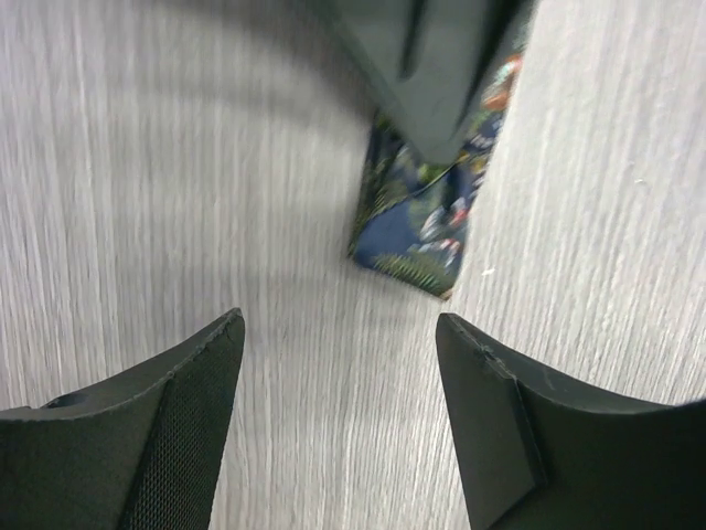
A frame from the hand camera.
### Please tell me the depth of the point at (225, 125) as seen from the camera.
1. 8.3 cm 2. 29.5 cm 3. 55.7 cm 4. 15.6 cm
4.

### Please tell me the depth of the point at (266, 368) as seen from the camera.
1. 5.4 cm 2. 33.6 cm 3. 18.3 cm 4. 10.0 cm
3.

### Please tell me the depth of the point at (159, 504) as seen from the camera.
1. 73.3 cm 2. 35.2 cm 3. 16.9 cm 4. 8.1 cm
4.

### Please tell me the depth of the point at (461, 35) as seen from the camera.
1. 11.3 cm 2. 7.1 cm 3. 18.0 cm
1.

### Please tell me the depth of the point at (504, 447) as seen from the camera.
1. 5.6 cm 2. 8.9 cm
2.

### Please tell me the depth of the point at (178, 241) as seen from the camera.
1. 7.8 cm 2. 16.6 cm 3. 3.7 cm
2.

